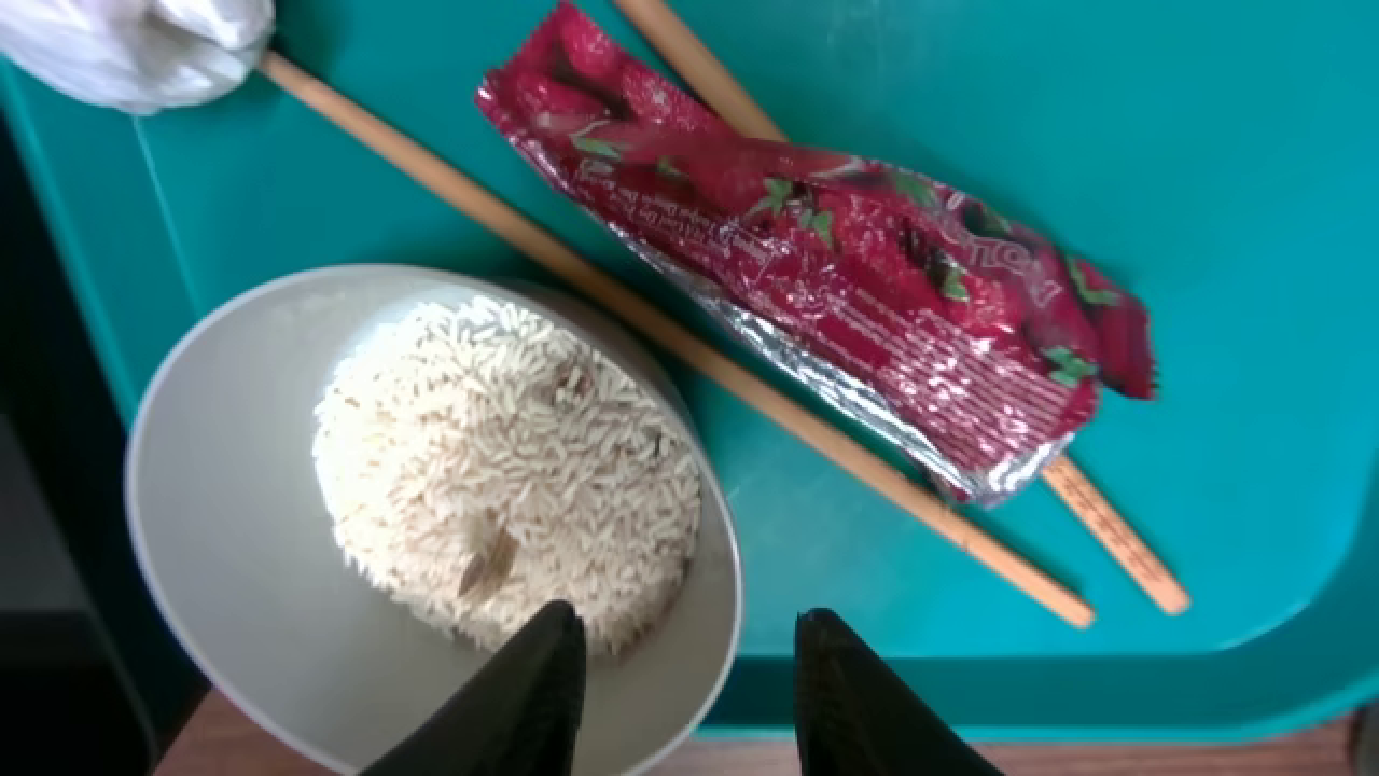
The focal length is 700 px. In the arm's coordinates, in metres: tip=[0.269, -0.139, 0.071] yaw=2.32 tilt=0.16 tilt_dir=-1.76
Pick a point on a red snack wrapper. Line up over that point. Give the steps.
Red snack wrapper: pixel (951, 330)
Where the gripper would land: (718, 428)
Gap right in the picture ≈ 0.043 m
Gap up in the picture ≈ 0.032 m
Picture right, in the arm's axes = (cos(yaw), sin(yaw)) = (cos(2.32), sin(2.32)) = (-0.681, 0.732)
Picture up, in the arm's axes = (-sin(yaw), cos(yaw)) = (-0.732, -0.681)
Move = gap right × picture right + gap up × picture up = 0.043 × (-0.681, 0.732) + 0.032 × (-0.732, -0.681) = (-0.053, 0.010) m
Target = tip + move = (0.269, -0.139) + (-0.053, 0.010) = (0.216, -0.129) m
Distance to move = √((-0.053)² + 0.010²) = 0.054 m
Lined up before moving (within 0.02 m)? 0.054 ≥ 0.02, so no
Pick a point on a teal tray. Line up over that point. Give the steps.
Teal tray: pixel (1160, 126)
Where the gripper would land: (718, 428)
Gap right in the picture ≈ 0.085 m
Gap up in the picture ≈ 0.068 m
Picture right, in the arm's axes = (cos(yaw), sin(yaw)) = (cos(2.32), sin(2.32)) = (-0.681, 0.732)
Picture up, in the arm's axes = (-sin(yaw), cos(yaw)) = (-0.732, -0.681)
Move = gap right × picture right + gap up × picture up = 0.085 × (-0.681, 0.732) + 0.068 × (-0.732, -0.681) = (-0.108, 0.016) m
Target = tip + move = (0.269, -0.139) + (-0.108, 0.016) = (0.161, -0.123) m
Distance to move = √((-0.108)² + 0.016²) = 0.109 m
Lined up before moving (within 0.02 m)? 0.109 ≥ 0.02, so no
